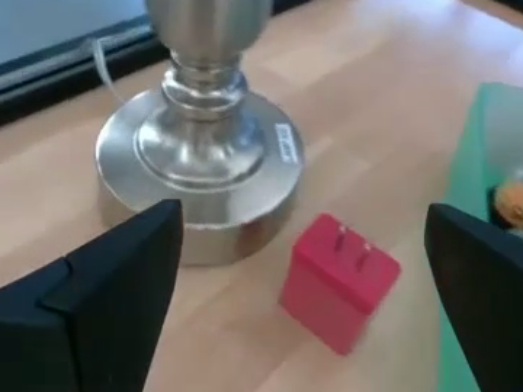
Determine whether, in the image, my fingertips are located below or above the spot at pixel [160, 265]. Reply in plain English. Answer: The fingertips appear above the spot at pixel [160, 265] in the image.
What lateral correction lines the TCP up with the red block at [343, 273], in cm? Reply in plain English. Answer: To be in line with the red block at [343, 273], the fingertips should slide 2.7 cm right.
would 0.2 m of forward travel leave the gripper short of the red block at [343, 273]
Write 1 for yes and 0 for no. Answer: 0
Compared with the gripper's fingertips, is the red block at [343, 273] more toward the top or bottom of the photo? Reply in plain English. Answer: The red block at [343, 273] is closer to the bottom edge than the gripper's fingertips.
